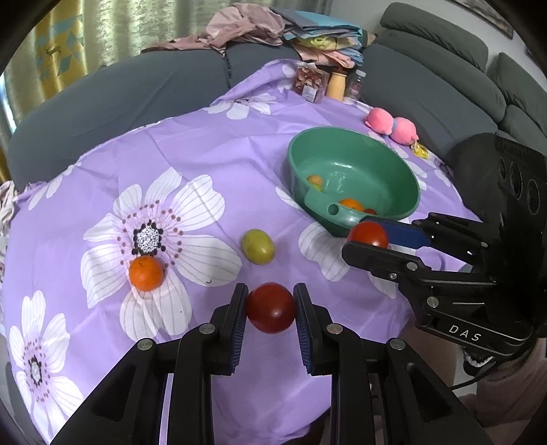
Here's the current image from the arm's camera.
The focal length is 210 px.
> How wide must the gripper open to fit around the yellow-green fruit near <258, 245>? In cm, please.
3.5 centimeters
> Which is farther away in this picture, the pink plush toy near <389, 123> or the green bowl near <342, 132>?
The pink plush toy
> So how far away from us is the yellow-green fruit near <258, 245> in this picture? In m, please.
0.233 meters
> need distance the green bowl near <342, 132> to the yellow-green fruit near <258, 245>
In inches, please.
9.9 inches
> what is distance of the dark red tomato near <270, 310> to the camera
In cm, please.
10.0 centimeters
